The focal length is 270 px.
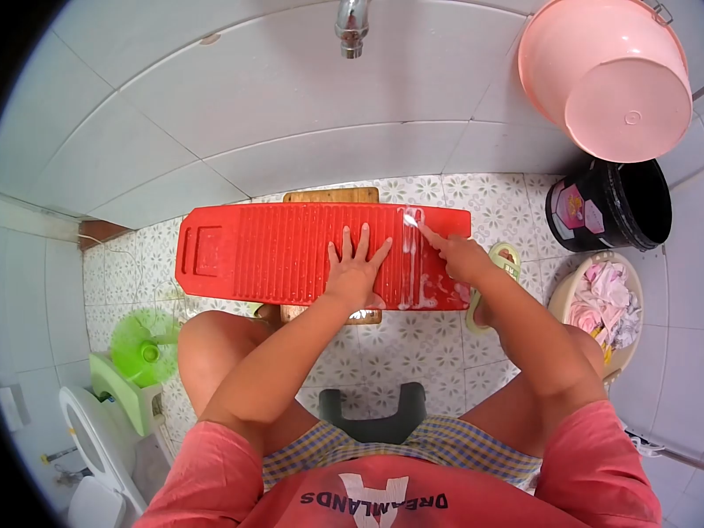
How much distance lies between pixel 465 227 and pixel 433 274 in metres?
0.112

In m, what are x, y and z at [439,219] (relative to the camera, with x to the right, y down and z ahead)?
(0.163, -0.085, 0.485)

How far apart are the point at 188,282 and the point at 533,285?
38.46 inches

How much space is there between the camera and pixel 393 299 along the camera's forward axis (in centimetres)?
48.2

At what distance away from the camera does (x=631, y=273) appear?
0.519 meters

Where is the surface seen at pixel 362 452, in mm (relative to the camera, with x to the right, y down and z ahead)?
(5, 278, 329)

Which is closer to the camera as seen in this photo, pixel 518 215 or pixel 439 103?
pixel 439 103

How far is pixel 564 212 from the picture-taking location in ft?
2.064

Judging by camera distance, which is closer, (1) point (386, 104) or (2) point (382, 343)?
(1) point (386, 104)

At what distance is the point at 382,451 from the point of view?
32.6 cm

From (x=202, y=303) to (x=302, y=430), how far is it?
2.101 feet

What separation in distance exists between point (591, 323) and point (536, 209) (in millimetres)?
425

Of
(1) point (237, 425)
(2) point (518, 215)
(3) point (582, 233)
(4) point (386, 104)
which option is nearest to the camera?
(1) point (237, 425)

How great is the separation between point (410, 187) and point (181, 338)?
27.69 inches

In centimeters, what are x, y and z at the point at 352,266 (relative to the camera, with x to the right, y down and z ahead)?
(0.0, 0.4, 42.4)

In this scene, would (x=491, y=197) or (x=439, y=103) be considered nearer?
(x=439, y=103)

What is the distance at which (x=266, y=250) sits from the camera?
50.5 cm

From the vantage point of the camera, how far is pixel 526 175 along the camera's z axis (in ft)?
2.485

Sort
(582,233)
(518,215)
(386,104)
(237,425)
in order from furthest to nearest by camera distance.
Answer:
1. (518,215)
2. (582,233)
3. (386,104)
4. (237,425)

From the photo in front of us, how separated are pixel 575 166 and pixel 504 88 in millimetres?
444

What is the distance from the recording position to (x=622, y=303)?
1.631 ft

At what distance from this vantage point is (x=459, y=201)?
0.759 metres

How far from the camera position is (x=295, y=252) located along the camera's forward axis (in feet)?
1.639
